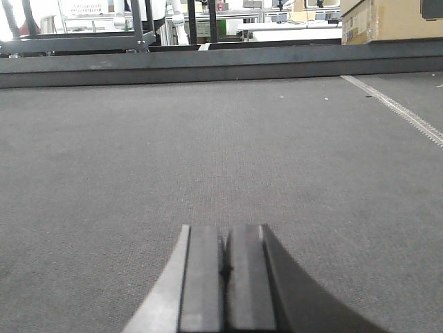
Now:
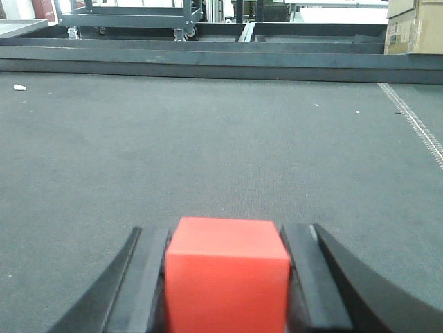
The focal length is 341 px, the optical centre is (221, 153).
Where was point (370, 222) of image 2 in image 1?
[366, 196]
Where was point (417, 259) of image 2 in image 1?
[434, 229]
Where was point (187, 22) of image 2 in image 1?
[139, 42]
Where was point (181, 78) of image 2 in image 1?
[131, 84]
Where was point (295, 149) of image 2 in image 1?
[265, 135]
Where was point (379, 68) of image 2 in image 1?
[341, 59]
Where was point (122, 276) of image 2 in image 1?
on the gripper
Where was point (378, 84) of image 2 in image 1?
[341, 77]
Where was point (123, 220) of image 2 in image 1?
[46, 226]
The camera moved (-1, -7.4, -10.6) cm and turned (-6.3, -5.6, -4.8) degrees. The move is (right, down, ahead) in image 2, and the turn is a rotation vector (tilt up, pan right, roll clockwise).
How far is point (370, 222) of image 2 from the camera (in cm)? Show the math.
Match in image 1: (366, 196)
Lens distortion: small
Corrected for the turn = (366, 196) rotated by (6.3, 5.6, 4.8) degrees = (403, 173)
Disparity in y = 173 - 222 = -49 px
Pixels from centre = 173 - 153 = 20 px
Depth = (focal length × move down - pixels from centre × move ahead) / disparity = (341 × (-7.4) - 20 × (-10.6)) / (-49) = (-2523.4 - (-212)) / (-49) = -2311.4 / (-49) = 47.2 cm
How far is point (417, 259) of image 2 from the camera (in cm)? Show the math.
Match in image 1: (434, 229)
Lens distortion: small
Corrected for the turn = (434, 229) rotated by (6.3, 5.6, 4.8) degrees = (472, 214)
Disparity in x = 472 - 417 = 55 px
Pixels from centre = 472 - 221 = 251 px
Depth = (focal length × move right - pixels from centre × move ahead) / disparity = (341 × (-1) - 251 × (-10.6)) / 55 = (-341 - (-2660.6)) / 55 = 2319.6 / 55 = 42.2 cm
